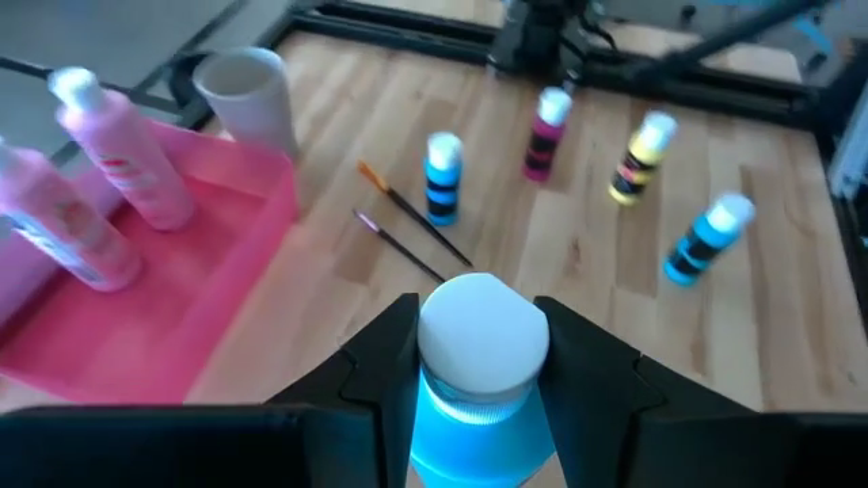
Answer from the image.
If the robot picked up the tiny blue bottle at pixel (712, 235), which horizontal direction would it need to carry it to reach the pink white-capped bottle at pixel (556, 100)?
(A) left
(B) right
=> (A) left
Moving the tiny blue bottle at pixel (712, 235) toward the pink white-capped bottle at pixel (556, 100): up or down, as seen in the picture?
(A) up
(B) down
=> (A) up
